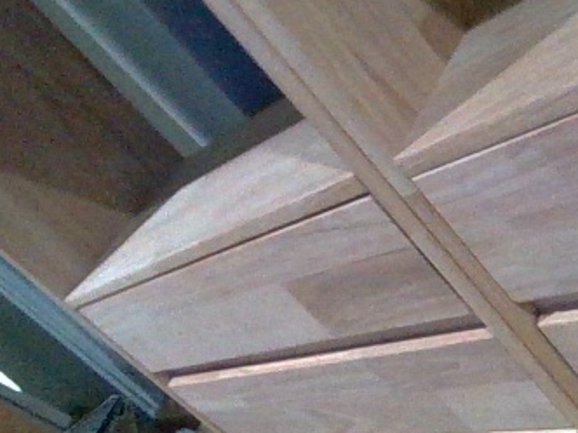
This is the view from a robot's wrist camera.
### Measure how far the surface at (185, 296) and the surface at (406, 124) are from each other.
13.5 inches

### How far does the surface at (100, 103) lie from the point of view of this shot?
40.1 inches

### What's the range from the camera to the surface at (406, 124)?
18.4 inches

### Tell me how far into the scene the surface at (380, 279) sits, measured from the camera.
21.0 inches

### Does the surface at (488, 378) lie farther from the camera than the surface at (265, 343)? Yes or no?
No

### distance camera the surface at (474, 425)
24.7 inches

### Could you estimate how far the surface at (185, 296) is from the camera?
28.2 inches

